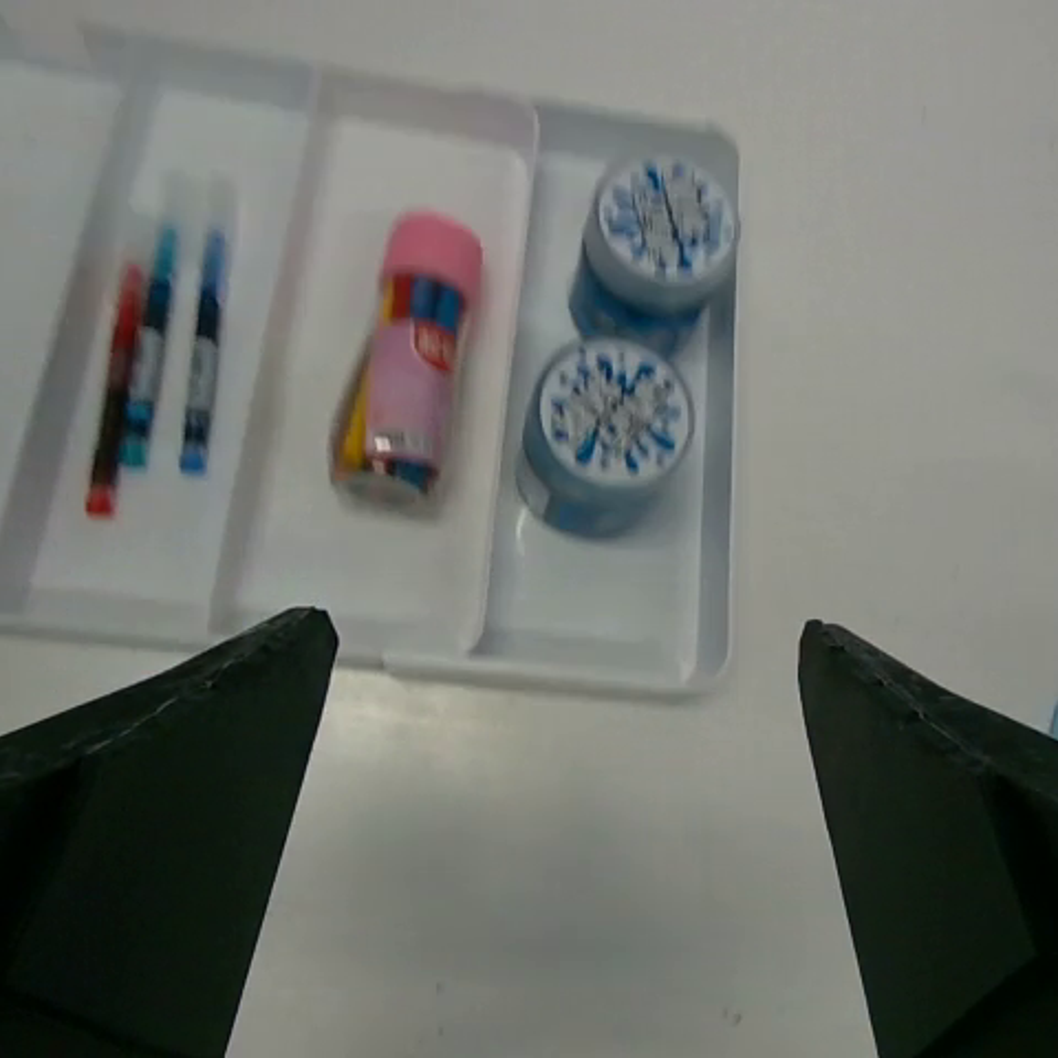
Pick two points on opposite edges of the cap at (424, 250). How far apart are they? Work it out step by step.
Physical size ≈ 3.9 cm
Endpoints: (390, 241), (481, 267)
Size in the image = sqrt((481 - 390)^2 + (267 - 241)^2) = 95 px
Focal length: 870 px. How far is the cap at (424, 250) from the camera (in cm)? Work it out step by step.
Depth = focal length * physical size / size in the image = 870 * 3.9 / 95 = 35.7 cm
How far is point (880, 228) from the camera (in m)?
0.454
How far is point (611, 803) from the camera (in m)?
0.357
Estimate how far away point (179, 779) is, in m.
0.098
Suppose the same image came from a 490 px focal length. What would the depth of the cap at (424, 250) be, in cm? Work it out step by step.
Depth = focal length * physical size / size in the image = 490 * 3.9 / 95 = 20.1 cm
